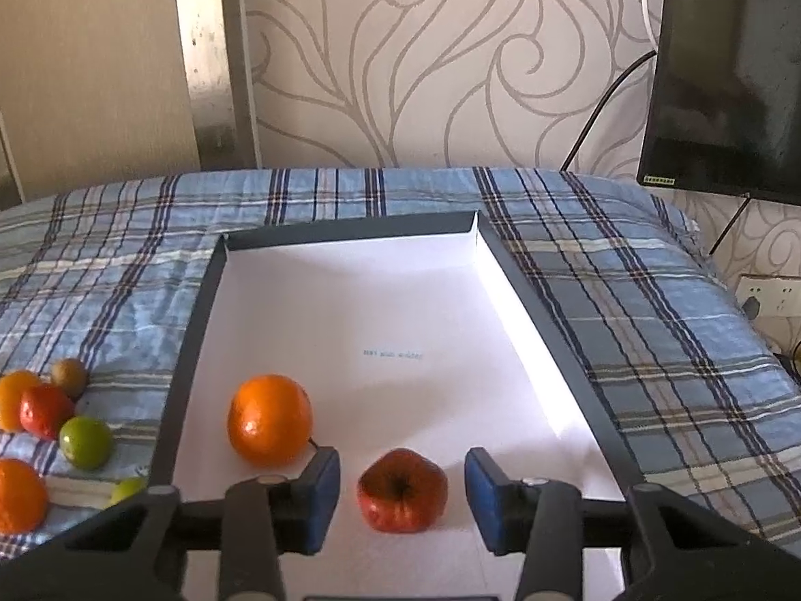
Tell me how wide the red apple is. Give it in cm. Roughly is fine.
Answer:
3 cm
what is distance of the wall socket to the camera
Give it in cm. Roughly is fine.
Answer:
72 cm
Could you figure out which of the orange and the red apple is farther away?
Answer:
the orange
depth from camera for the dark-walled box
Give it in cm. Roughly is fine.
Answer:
24 cm
